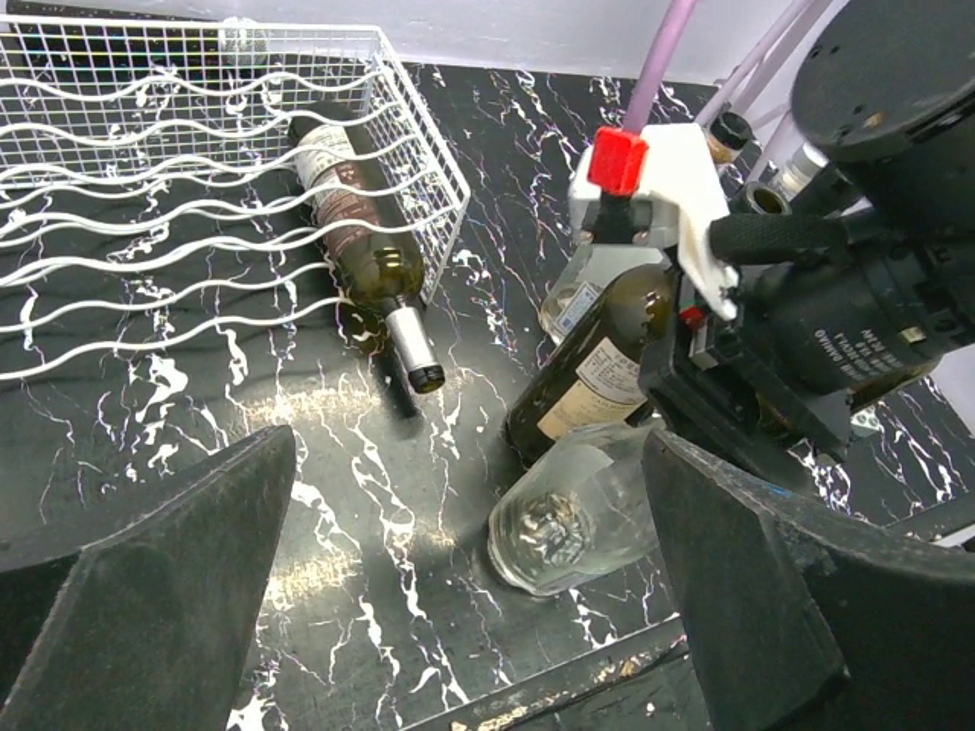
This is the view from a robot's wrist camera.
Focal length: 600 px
> Is a 9.5cm forward movement of the gripper going to undershoot the dark bottle at (584,387) with the fingertips?
(A) Yes (B) No
A
> Going sideways, which direction moves the gripper away from the black cap at (728,128): right or left?
(A) right (B) left
B
> Say whether the dark bottle at (584,387) appears up or down from the black cap at (728,128) in the image.
(A) up (B) down
B
> In the picture, does the dark bottle at (584,387) sit to the left or to the right of the jaws of the gripper?
(A) left (B) right
B
